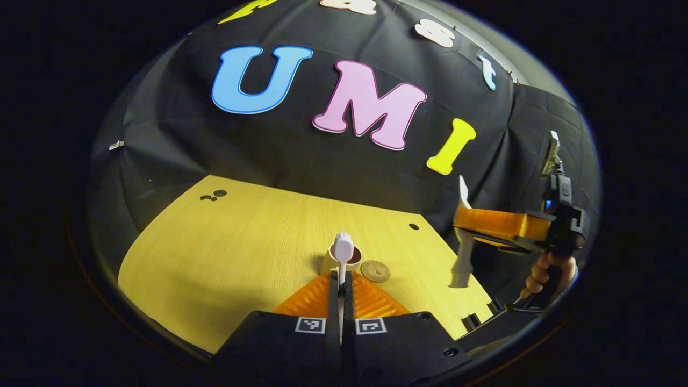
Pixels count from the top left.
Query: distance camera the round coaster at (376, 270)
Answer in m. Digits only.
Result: 0.438
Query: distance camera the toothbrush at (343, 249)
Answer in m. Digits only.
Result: 0.124
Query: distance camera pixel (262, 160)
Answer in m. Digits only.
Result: 0.576
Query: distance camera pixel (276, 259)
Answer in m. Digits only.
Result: 0.370
